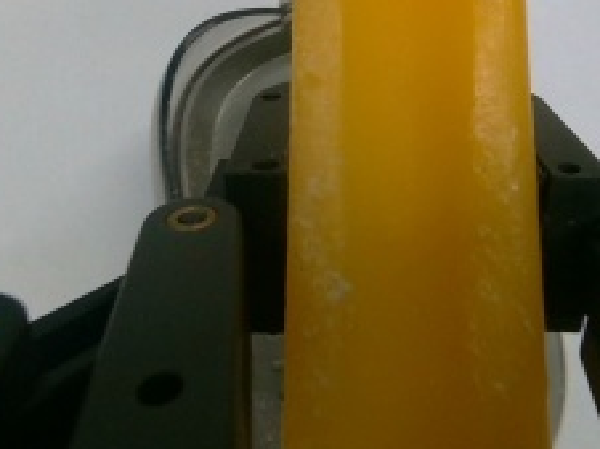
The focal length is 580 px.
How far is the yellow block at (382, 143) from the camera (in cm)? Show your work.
Physical span ≈ 3.1 cm
Edges: (293, 143), (532, 143)
Span in the image = 532 - 293 = 239 px
Distance from the camera = focal length × physical span / span in the image = 580 × 3.1 / 239 = 7.5 cm
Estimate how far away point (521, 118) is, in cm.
7.6
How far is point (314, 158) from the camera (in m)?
0.075
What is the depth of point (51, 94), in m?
0.180
